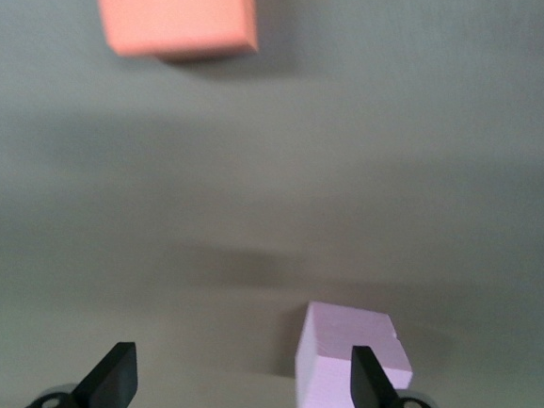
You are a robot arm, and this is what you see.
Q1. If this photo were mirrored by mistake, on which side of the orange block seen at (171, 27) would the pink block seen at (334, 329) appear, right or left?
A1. Left

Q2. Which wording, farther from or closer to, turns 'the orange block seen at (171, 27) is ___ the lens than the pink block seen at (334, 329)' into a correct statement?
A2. Closer to

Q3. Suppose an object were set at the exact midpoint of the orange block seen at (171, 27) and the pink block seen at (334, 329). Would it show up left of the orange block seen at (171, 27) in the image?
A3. No

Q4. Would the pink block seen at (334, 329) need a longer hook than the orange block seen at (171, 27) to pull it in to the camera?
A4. Yes

